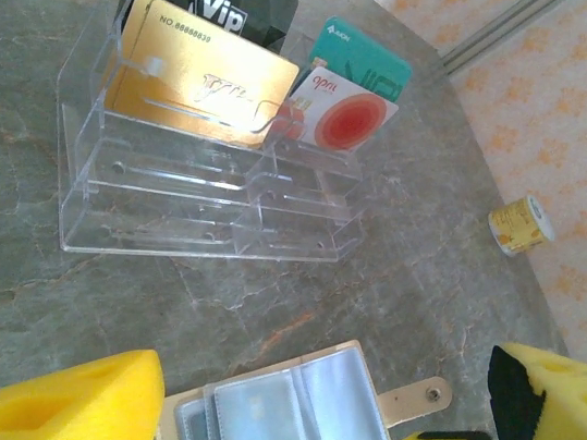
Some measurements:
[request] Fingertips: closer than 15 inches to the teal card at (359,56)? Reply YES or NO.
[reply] YES
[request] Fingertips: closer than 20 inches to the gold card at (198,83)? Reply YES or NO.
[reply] YES
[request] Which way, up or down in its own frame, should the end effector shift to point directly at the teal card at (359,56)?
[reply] up
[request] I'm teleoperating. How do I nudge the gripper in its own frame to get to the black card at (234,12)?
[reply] left 1.9 inches, up 2.7 inches and forward 6.6 inches
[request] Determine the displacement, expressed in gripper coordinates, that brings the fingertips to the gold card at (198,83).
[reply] left 2.5 inches, up 1.4 inches and forward 5.8 inches
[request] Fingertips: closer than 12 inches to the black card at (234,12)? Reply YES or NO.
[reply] YES
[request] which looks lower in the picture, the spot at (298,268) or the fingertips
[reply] the fingertips
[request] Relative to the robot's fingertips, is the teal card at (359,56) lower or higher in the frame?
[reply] higher
